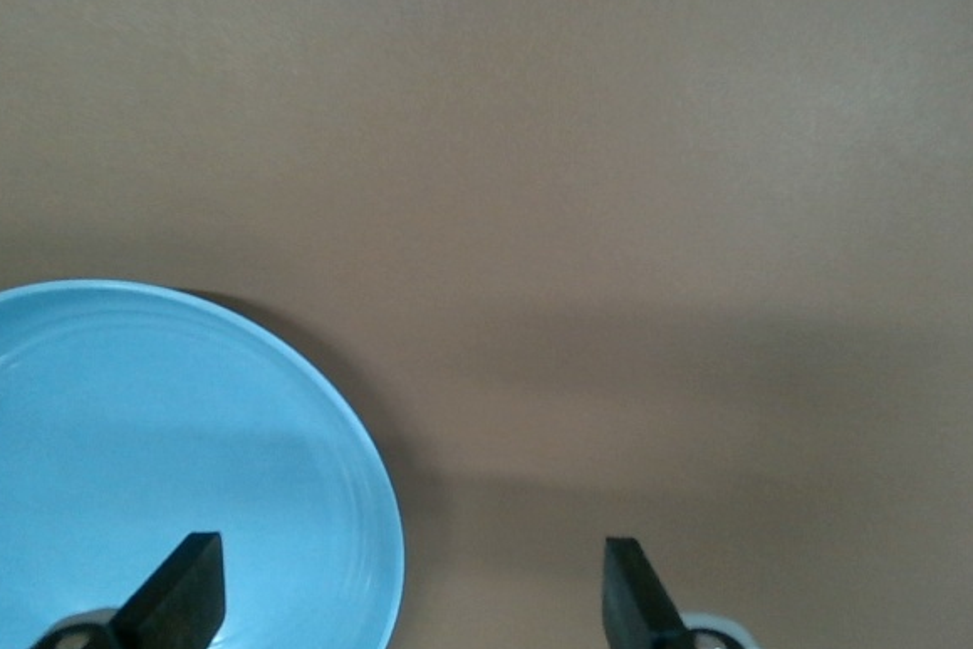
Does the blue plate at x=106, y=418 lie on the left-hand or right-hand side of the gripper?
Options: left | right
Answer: left
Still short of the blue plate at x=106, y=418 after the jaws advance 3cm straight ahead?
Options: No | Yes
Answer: Yes
